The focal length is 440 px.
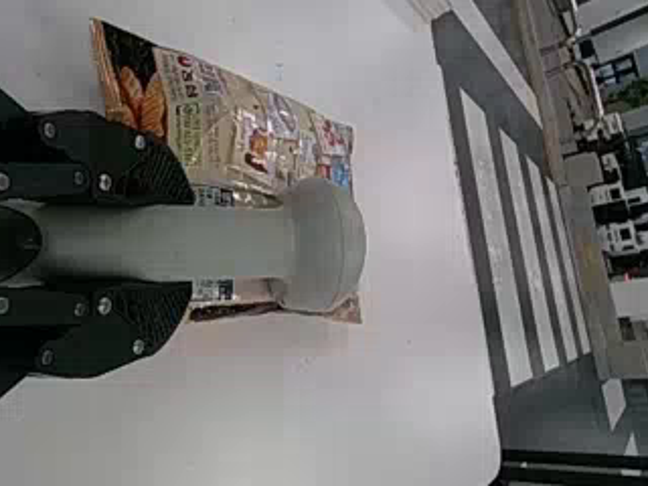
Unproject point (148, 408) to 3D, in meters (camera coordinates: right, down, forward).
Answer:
(-0.092, 0.087, 0.233)

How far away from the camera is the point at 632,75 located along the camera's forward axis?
1335.7cm

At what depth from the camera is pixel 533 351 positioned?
350.8cm

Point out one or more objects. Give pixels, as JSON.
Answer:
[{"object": "barcode scanner", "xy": [327, 244]}]

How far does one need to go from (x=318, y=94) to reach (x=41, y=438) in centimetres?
35.1

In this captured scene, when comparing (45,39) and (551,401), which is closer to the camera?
(45,39)

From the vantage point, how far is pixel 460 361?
547 mm

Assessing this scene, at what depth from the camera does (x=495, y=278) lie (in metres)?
3.130

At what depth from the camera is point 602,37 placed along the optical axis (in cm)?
1391.7

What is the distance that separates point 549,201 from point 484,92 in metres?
2.122

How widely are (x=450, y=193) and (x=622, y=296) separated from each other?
836.1cm

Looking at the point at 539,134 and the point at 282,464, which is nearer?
the point at 282,464

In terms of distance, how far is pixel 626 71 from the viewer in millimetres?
13463

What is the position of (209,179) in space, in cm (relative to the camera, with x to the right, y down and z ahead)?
(-6.4, -3.6, 24.6)

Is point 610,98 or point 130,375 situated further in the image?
point 610,98

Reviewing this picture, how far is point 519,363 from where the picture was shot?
313.8cm

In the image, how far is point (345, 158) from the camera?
33.9 cm

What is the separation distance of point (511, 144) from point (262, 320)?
4.627 meters
